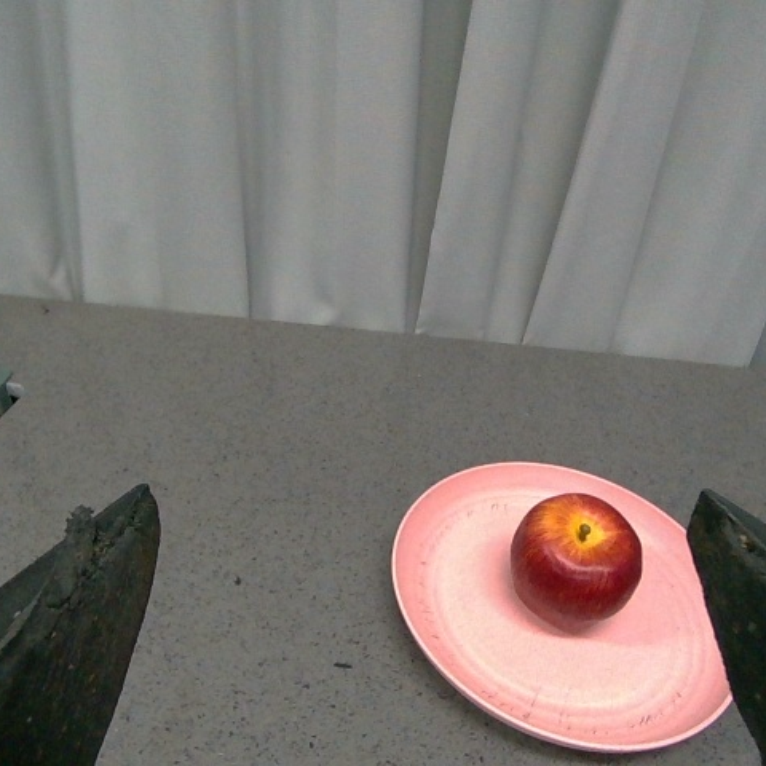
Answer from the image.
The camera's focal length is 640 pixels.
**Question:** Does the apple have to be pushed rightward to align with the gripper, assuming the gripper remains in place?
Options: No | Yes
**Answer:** No

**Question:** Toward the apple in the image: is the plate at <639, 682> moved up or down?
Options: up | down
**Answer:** up

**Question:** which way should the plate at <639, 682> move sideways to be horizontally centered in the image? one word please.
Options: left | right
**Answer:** left

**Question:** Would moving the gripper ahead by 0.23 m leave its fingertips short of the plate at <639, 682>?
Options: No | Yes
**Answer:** No

